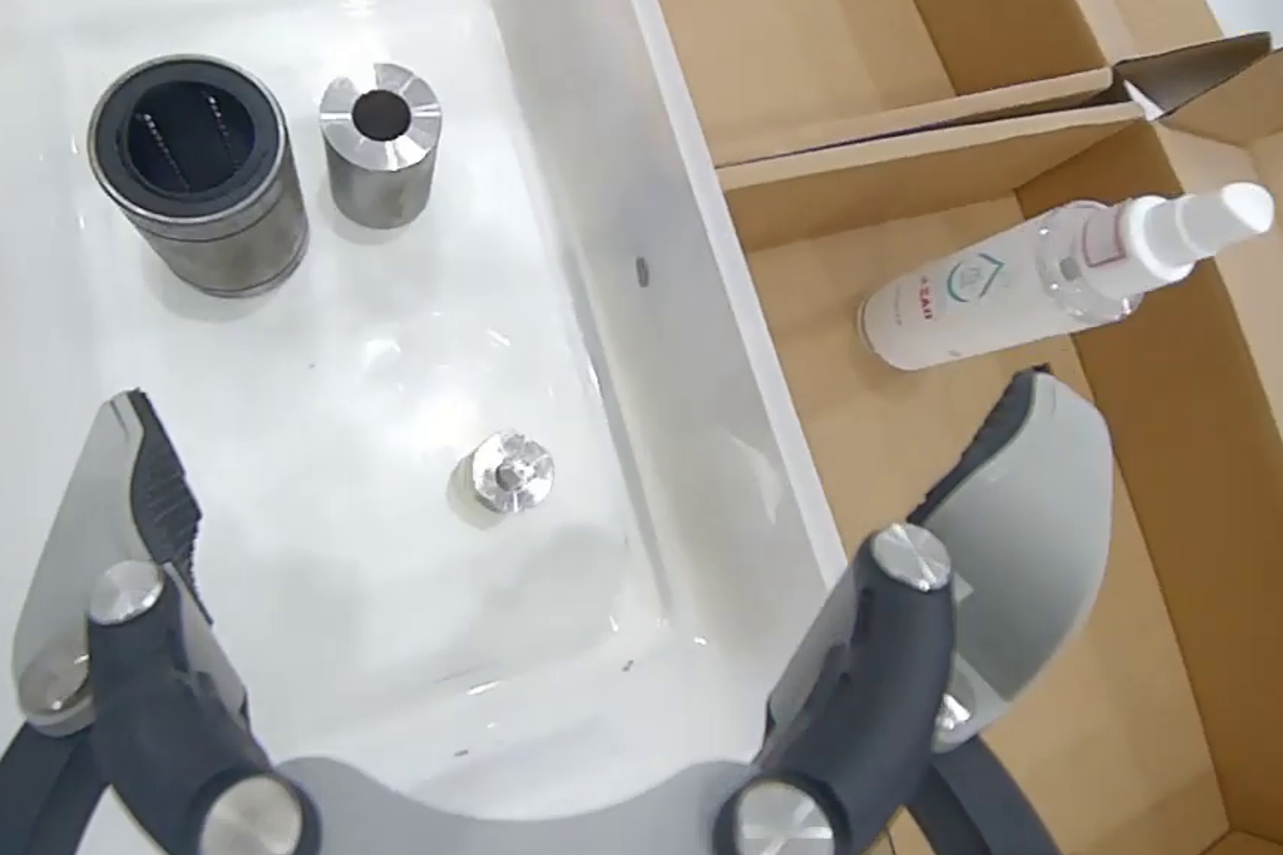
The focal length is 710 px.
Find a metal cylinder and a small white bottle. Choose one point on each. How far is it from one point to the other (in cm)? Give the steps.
Metal cylinder: pixel (188, 143), depth: about 21.7 cm
Small white bottle: pixel (1072, 268), depth: about 20.6 cm
Difference across the image: about 27.2 cm
Depth difference = 21.7 - 20.6 = 1.1 cm
Distance = sqrt(difference across the image^2 + depth difference^2) = sqrt(27.2^2 + 1.1^2) = 27.2 cm
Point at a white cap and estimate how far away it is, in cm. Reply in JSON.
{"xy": [1164, 235], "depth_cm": 18.5}
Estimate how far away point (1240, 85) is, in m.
0.270
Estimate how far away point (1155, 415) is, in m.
0.293
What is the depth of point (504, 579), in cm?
25.1
